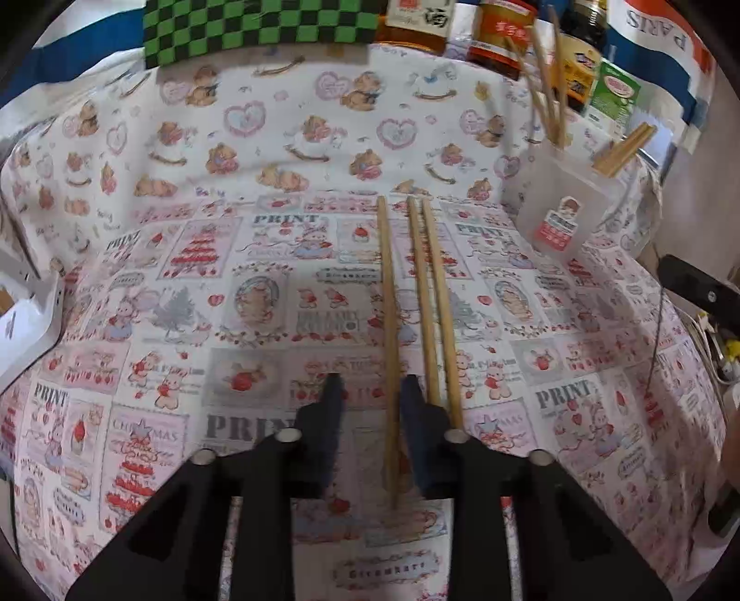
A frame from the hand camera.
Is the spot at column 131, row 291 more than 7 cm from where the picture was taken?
yes
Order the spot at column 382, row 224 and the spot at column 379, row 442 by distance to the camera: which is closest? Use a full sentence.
Of the spot at column 382, row 224 and the spot at column 379, row 442, the camera is closer to the spot at column 379, row 442.
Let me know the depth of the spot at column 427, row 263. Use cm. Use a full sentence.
The image puts the spot at column 427, row 263 at a depth of 20.0 cm.
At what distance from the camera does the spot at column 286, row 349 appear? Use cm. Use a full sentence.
The spot at column 286, row 349 has a depth from the camera of 14.2 cm.
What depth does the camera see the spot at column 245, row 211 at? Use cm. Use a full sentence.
The spot at column 245, row 211 appears at a camera distance of 21.8 cm.
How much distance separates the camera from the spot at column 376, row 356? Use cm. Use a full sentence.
The camera is separated from the spot at column 376, row 356 by 14.7 cm.
